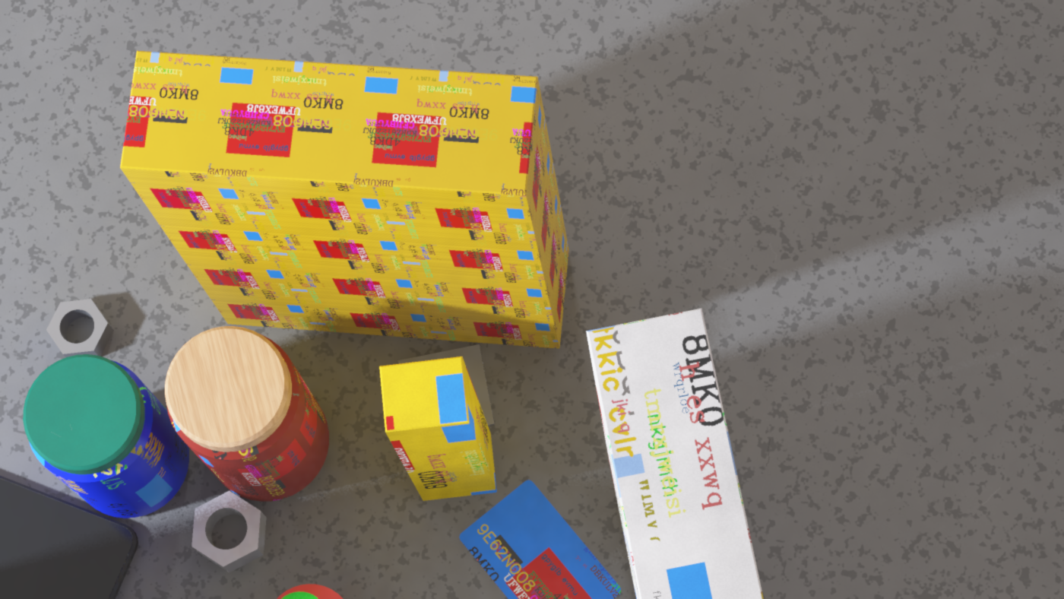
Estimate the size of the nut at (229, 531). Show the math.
Real size ~ 4.8 cm
Edge pixels: (194, 509), (263, 553)
Apparent size = sqrt((263 - 194)**2 + (553 - 509)**2) = 82 px
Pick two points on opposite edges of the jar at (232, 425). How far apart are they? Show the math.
Real size ~ 7.0 cm
Edge pixels: (197, 456), (297, 371)
Apparent size = sqrt((297 - 197)**2 + (456 - 371)**2) = 131 px
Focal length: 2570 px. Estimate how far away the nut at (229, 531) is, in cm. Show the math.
Distance = focal length * real size / apparent size = 2570 * 4.8 / 82 = 150.4 cm
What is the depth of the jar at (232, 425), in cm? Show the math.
Distance = focal length * real size / apparent size = 2570 * 7.0 / 131 = 137.3 cm
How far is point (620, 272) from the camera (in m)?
1.529
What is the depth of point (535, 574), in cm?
148.3
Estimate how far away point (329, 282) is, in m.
1.423
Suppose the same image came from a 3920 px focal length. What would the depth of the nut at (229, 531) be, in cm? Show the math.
Distance = focal length * real size / apparent size = 3920 * 4.8 / 82 = 229.5 cm
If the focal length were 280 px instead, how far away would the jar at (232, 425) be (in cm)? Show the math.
Distance = focal length * real size / apparent size = 280 * 7.0 / 131 = 15.0 cm
